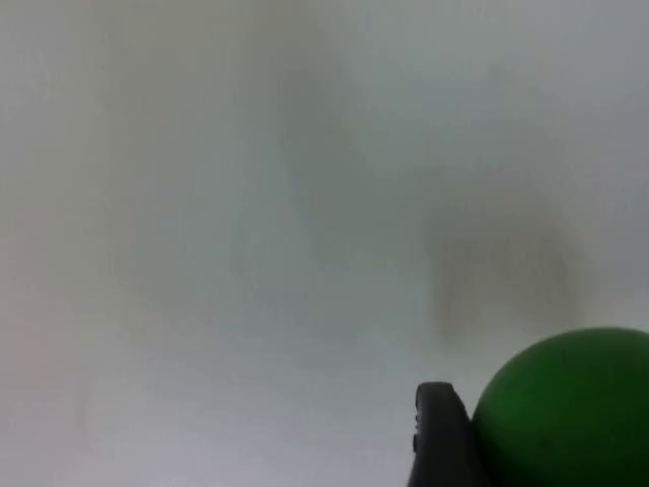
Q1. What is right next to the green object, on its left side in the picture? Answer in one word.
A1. Gripper

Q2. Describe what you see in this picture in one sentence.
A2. A smooth, rounded green object sits beside a black gripper finger in the bottom right corner, in front of a blurry, plain greyish-white background.

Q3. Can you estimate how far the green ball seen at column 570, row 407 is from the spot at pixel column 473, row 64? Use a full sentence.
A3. Measured point to point, the spot at pixel column 473, row 64 and the green ball seen at column 570, row 407 are 0.080 m apart.

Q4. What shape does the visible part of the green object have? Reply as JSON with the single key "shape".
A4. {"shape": "round"}

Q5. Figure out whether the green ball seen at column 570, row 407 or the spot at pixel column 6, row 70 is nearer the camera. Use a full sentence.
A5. From the camera's viewpoint, the closer of the spot at pixel column 6, row 70 and the green ball seen at column 570, row 407 is the green ball seen at column 570, row 407.

